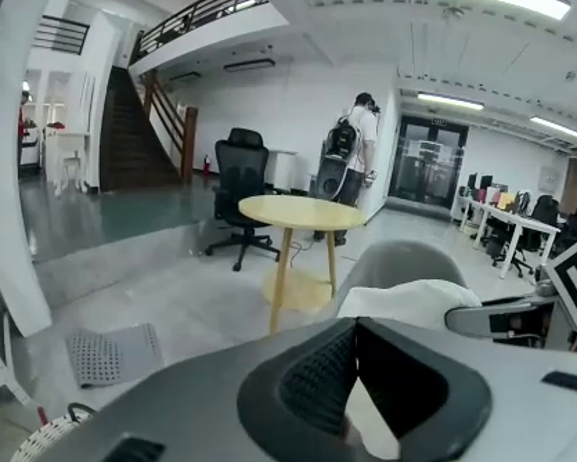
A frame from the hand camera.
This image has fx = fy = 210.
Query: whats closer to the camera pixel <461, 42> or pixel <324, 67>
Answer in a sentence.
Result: It's pixel <461, 42>.
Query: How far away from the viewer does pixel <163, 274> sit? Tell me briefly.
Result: Around 162 cm.
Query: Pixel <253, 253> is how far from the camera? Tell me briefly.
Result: About 208 cm from the camera.
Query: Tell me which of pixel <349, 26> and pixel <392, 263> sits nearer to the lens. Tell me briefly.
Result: Looks like pixel <392, 263>.
